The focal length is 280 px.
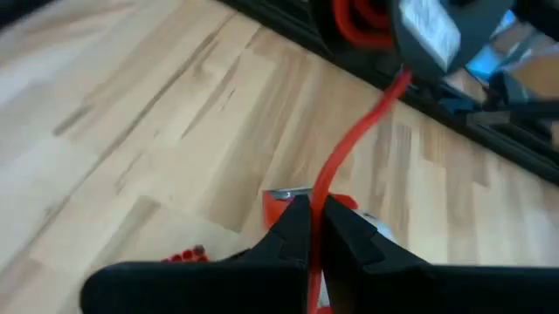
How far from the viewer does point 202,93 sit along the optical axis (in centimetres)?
29.8

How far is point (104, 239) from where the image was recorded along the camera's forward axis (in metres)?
0.205

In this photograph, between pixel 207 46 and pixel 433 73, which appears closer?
pixel 433 73

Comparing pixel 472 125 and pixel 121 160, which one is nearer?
pixel 121 160

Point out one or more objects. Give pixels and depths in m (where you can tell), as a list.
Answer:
- spool (371, 13): 0.091 m
- red wire (325, 188)

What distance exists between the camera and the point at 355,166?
1.051 feet

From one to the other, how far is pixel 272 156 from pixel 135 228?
0.138 m

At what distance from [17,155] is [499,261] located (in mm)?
484

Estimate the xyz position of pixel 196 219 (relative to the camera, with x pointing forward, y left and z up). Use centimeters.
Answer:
(23.4, 7.1, -4.9)

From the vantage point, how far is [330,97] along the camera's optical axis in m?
0.362

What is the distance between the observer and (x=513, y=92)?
1.548ft

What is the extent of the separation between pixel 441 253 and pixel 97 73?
0.396m

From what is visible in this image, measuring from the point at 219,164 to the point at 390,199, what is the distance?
7.52 inches

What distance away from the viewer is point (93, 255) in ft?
0.650

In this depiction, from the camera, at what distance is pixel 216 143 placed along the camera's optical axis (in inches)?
10.83

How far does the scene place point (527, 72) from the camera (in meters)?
1.004

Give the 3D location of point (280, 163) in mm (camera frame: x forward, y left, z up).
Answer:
(289, 1, -4)

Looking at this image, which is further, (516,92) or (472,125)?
(516,92)
